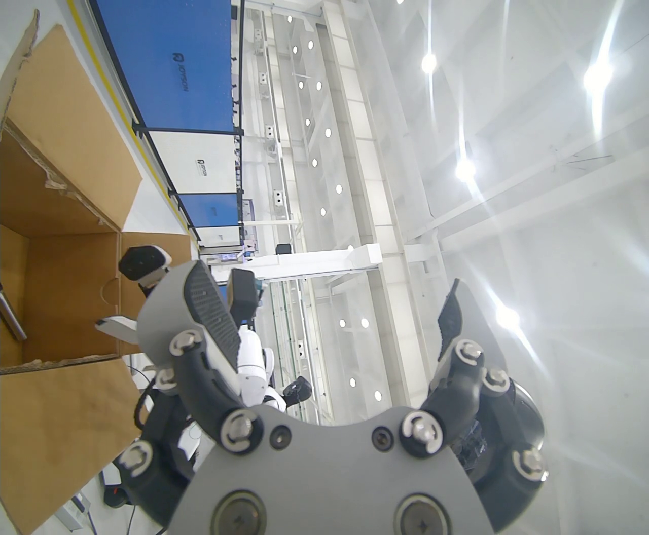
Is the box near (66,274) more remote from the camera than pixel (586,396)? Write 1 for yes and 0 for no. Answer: 0
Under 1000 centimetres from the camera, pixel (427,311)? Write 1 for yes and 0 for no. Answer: 1
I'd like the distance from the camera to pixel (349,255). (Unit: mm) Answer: 6160
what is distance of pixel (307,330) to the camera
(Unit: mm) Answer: 7548
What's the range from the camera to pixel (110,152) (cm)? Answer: 35.8
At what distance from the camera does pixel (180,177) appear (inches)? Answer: 129.2
